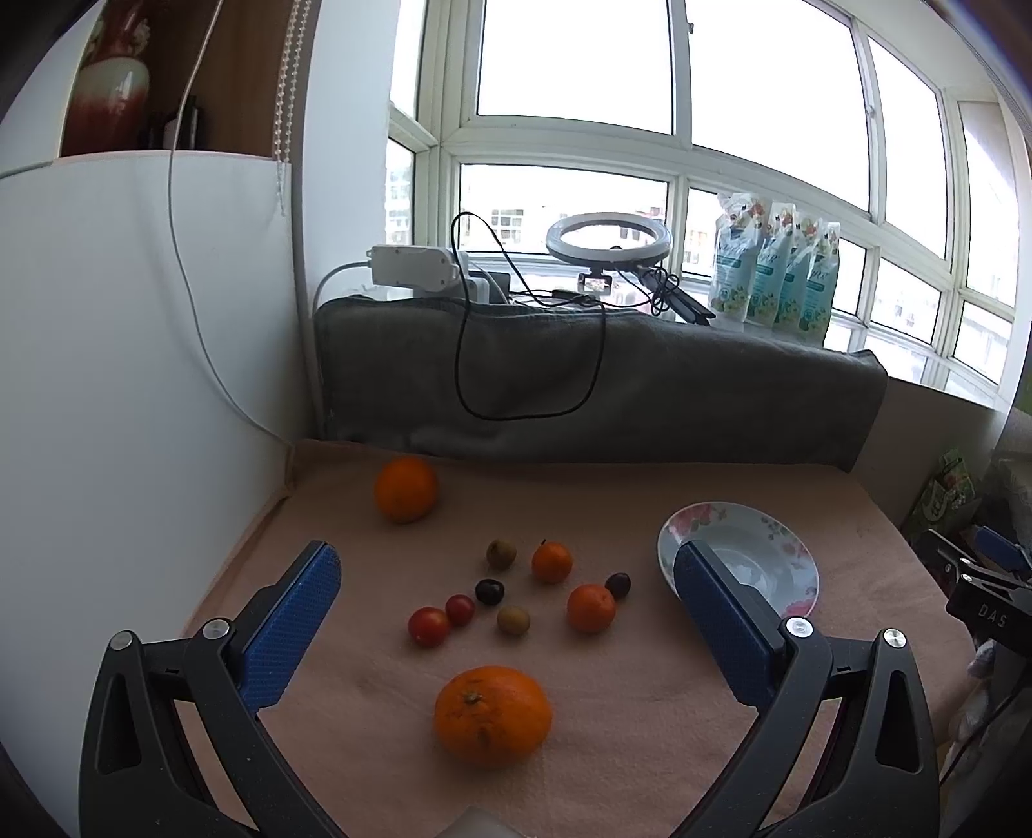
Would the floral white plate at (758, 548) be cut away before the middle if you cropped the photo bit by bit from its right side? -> yes
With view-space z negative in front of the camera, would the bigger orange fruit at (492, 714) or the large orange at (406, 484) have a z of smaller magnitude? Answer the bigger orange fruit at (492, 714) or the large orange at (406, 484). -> the bigger orange fruit
